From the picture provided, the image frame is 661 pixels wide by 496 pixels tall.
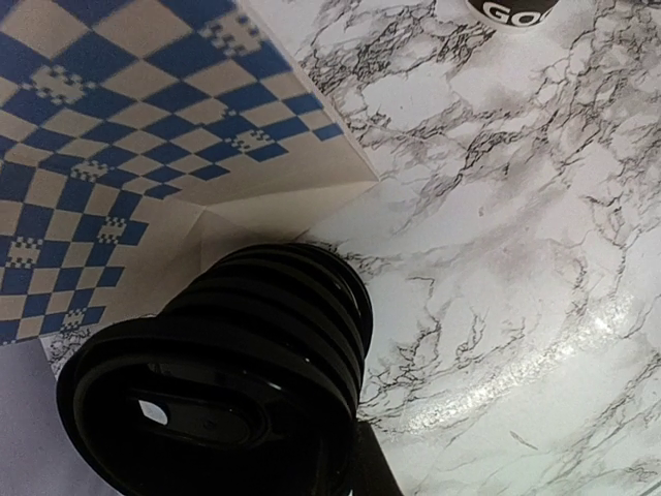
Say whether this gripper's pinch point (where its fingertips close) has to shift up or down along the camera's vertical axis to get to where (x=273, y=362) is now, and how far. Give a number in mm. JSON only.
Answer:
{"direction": "up", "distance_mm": 30}

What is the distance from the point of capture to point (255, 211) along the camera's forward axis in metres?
0.174

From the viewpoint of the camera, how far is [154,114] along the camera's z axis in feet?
0.228

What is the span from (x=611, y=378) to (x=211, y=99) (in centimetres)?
27.2

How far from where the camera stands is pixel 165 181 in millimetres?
114

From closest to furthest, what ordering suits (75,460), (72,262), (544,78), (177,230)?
(72,262) → (177,230) → (544,78) → (75,460)

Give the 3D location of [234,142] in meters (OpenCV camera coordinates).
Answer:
(-0.030, -0.033, 0.097)

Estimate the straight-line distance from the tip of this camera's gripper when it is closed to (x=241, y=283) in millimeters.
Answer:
59

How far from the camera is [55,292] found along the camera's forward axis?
103 millimetres

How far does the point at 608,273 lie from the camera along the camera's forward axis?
0.180 metres

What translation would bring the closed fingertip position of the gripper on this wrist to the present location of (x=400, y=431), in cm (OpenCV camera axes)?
(4.2, 6.6, 11.9)

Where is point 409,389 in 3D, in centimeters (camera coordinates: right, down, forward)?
(4.7, 8.6, 21.1)

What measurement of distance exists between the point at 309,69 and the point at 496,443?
28.8 cm

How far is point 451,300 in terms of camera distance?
20.4 cm

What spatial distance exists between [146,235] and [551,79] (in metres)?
0.256

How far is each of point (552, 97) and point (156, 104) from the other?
229 millimetres

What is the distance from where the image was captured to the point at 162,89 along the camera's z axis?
61 millimetres

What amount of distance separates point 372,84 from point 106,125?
18.3 centimetres

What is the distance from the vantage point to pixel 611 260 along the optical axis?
179mm

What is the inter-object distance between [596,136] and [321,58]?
196 mm

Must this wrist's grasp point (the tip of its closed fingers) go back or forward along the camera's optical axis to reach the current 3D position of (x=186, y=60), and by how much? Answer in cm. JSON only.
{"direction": "back", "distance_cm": 3.9}

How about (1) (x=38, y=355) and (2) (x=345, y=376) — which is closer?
(2) (x=345, y=376)

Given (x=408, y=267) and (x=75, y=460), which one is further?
(x=75, y=460)

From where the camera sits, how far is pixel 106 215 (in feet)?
0.355

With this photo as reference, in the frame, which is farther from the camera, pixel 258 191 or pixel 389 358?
pixel 389 358

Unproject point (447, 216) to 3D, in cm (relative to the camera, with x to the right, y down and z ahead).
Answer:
(6.7, -2.3, 20.3)

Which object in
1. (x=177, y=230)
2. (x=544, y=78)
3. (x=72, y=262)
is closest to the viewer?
(x=72, y=262)
